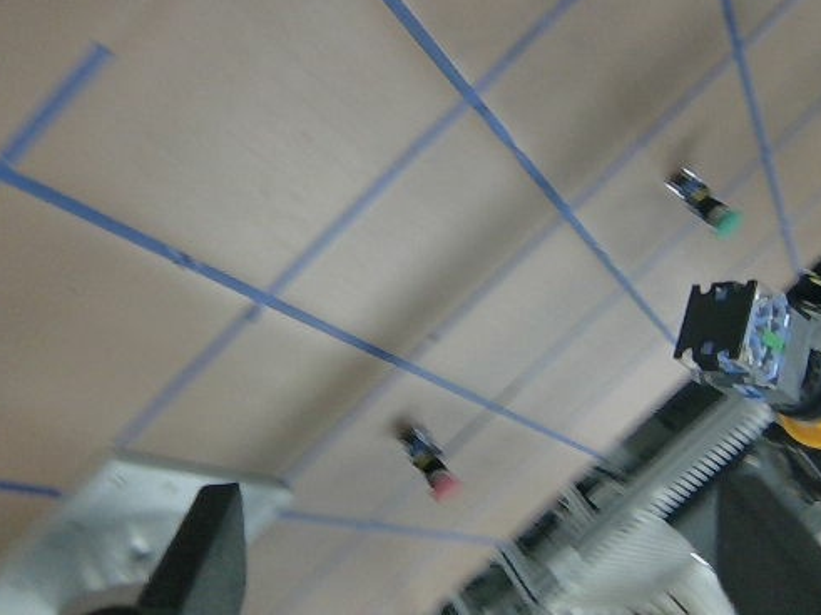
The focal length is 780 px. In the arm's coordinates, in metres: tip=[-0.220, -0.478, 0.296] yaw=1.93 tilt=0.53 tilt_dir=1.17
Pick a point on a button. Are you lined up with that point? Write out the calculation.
Button: pixel (810, 410)
Where the gripper would land: (208, 84)
Gap right in the picture: about 0.304 m
Gap up in the picture: about -0.200 m
Picture right, in the arm's axes = (cos(yaw), sin(yaw)) = (cos(1.93), sin(1.93)) = (-0.352, 0.936)
Picture up, in the arm's axes = (-sin(yaw), cos(yaw)) = (-0.936, -0.352)
Move = gap right * picture right + gap up * picture up = 0.304 * (-0.352, 0.936) + (-0.200) * (-0.936, -0.352) = (0.080, 0.355) m
New position = tip + move = (-0.220, -0.478) + (0.080, 0.355) = (-0.140, -0.123) m
Distance to move = sqrt(0.080^2 + 0.355^2) = 0.364 m
Lined up (within 0.02 m)? 0.364 >= 0.02, so no
